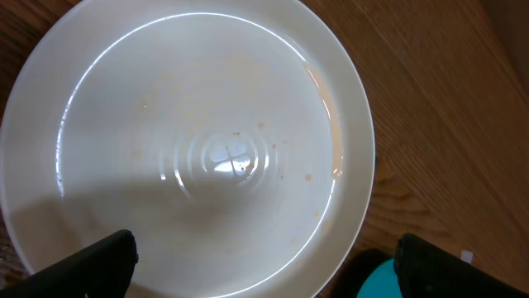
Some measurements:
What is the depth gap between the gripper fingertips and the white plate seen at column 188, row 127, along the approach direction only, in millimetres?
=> About 69 mm
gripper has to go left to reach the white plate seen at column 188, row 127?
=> Yep
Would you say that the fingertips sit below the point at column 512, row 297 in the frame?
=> Nope
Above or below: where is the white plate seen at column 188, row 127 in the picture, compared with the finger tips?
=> Above
